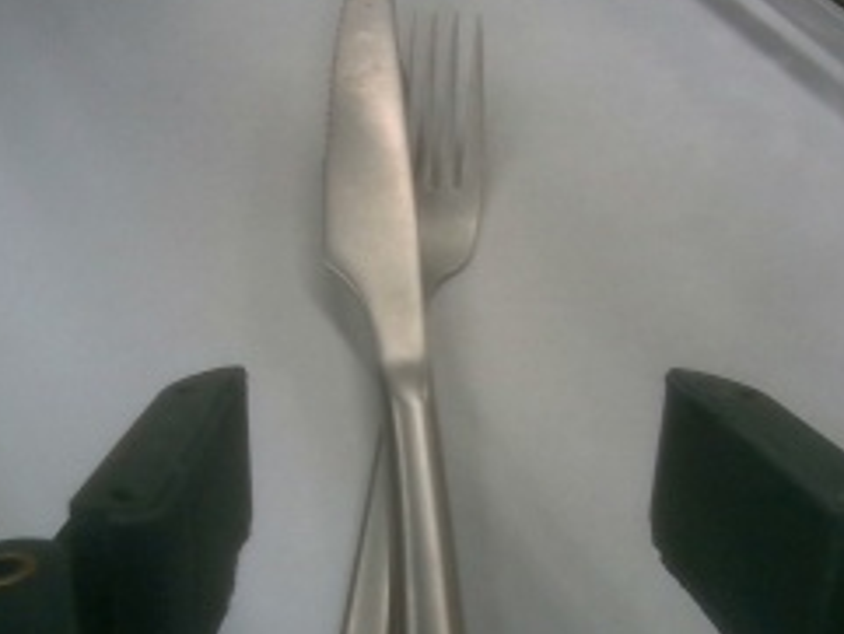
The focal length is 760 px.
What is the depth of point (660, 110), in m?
0.193
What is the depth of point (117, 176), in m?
0.201
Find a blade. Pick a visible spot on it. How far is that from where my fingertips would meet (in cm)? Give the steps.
Where the fingertips would meet: at (444, 412), depth ≈ 11.2 cm
Blade: at (365, 173), depth ≈ 16.9 cm
Ahead = object depth - fingertip depth = 16.9 - 11.2 = 5.7 cm
Right of the fingertips ≈ -1.3 cm
Down from the fingertips ≈ -5.0 cm
Straight-line distance = sqrt(ahead^2 + right^2 + down^2) = sqrt(5.7^2 + (-1.3)^2 + (-5.0)^2) = 7.7 cm
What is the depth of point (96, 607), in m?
0.069
